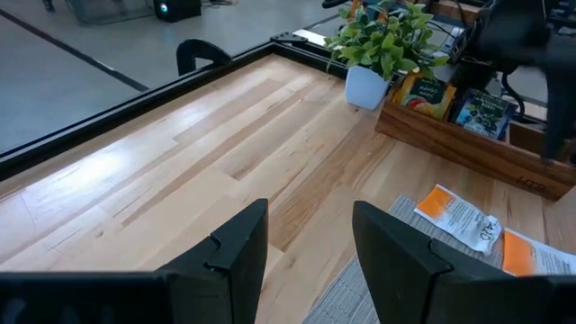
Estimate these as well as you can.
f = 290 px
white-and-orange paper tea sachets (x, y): (457, 216)
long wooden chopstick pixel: Not in view
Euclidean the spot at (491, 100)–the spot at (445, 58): 8 cm
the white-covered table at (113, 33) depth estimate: White-covered table not found
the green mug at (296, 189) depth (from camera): No green mug in this image
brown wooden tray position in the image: (468, 148)
